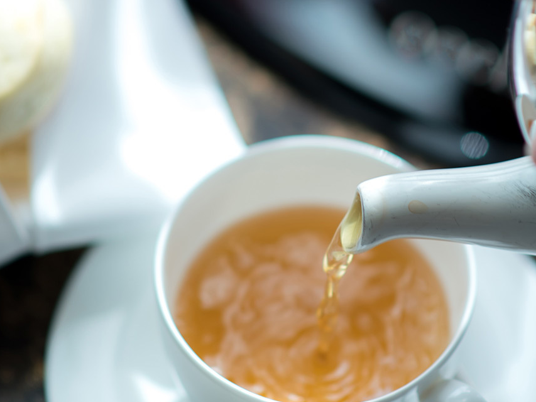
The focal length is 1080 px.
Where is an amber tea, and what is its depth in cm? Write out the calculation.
Position in the image: (310, 312)
Endpoints: (178, 291), (448, 332)
Size in the image = sqrt((448 - 178)^2 + (332 - 291)^2) = 273 px
True size: about 8.8 cm
Distance = focal length * true size / size in the image = 1080 * 8.8 / 273 = 34.8 cm
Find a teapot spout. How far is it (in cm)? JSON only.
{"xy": [465, 208], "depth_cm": 25.7}
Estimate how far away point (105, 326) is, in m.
0.35
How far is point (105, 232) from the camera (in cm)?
35.4
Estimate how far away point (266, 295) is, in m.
0.36
